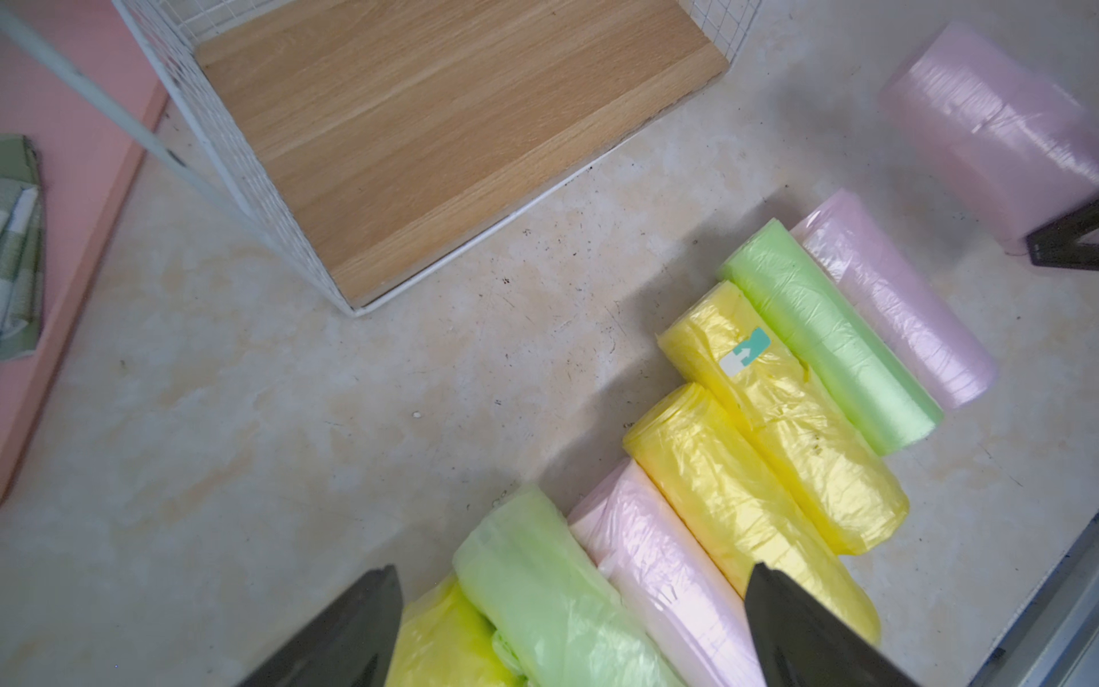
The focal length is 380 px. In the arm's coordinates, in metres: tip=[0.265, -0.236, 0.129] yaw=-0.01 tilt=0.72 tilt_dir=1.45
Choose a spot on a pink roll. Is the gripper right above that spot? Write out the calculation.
Pink roll: pixel (665, 582)
Going straight down, the gripper lands at: (547, 534)
Gap right in the image: about 0.053 m
Gap up in the image: about -0.020 m
Image right, in the arm's axes = (cos(yaw), sin(yaw)) = (cos(-0.01), sin(-0.01)) = (1.000, -0.010)
Image up, in the arm's axes = (-sin(yaw), cos(yaw)) = (0.010, 1.000)
Move = gap right * image right + gap up * image up = 0.053 * (1.000, -0.010) + (-0.020) * (0.010, 1.000) = (0.053, -0.021) m
Target = tip + move = (0.265, -0.236) + (0.053, -0.021) = (0.318, -0.257) m
Length of the move = sqrt(0.053^2 + (-0.021)^2) = 0.057 m
Lined up (within 0.02 m)? 0.057 >= 0.02, so no
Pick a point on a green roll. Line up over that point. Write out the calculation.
Green roll: pixel (536, 593)
Going straight down, the gripper lands at: (547, 534)
Gap right in the image: about -0.004 m
Gap up in the image: about -0.019 m
Image right, in the arm's axes = (cos(yaw), sin(yaw)) = (cos(-0.01), sin(-0.01)) = (1.000, -0.010)
Image up, in the arm's axes = (-sin(yaw), cos(yaw)) = (0.010, 1.000)
Move = gap right * image right + gap up * image up = -0.004 * (1.000, -0.010) + (-0.019) * (0.010, 1.000) = (-0.004, -0.019) m
Target = tip + move = (0.265, -0.236) + (-0.004, -0.019) = (0.261, -0.255) m
Length of the move = sqrt((-0.004)^2 + (-0.019)^2) = 0.019 m
Lined up to begin with (within 0.02 m)? 0.019 < 0.02, so yes
